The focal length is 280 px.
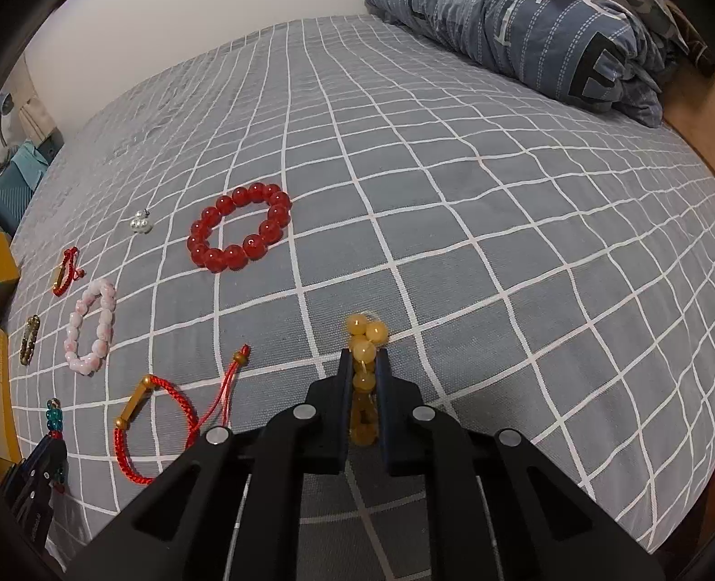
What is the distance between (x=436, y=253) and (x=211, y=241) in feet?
0.476

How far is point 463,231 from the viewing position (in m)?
0.153

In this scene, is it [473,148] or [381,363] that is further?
[473,148]

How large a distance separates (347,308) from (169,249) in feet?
0.468

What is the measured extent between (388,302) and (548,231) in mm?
117

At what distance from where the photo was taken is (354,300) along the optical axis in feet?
0.450

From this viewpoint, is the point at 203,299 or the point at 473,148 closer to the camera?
the point at 203,299

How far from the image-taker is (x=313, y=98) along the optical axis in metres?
0.303

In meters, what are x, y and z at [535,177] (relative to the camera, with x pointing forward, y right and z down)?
(0.171, 0.136, -0.087)

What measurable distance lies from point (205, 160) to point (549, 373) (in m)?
0.337

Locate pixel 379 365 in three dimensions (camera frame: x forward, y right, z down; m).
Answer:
(0.101, 0.008, 0.028)

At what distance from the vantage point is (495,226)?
0.153 metres

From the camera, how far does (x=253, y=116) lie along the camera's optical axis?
11.72 inches

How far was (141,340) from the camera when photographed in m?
0.134

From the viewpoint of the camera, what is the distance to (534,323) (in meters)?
0.121

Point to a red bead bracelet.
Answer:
(238, 225)

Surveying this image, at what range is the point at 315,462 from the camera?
0.061m

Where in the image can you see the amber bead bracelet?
(365, 348)

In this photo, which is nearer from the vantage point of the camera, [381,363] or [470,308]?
[381,363]
